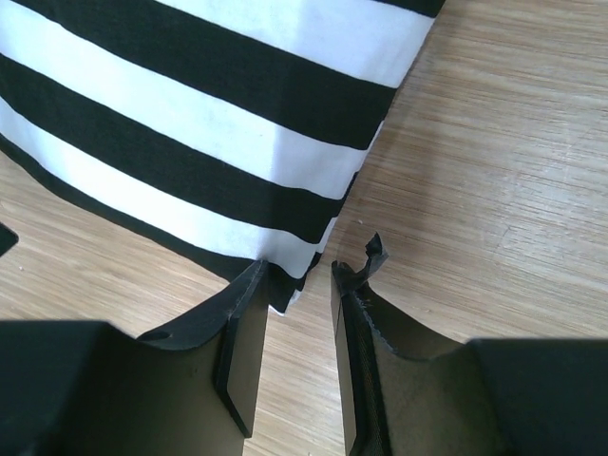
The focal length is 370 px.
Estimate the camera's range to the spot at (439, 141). I'd say 120 mm.
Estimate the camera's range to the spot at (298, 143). I'd say 115 mm.
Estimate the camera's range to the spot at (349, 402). I'd say 98 mm.
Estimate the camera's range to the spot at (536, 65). I'd say 103 mm.
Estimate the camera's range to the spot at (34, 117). I'd say 140 mm.
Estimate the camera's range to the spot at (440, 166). I'd say 123 mm.
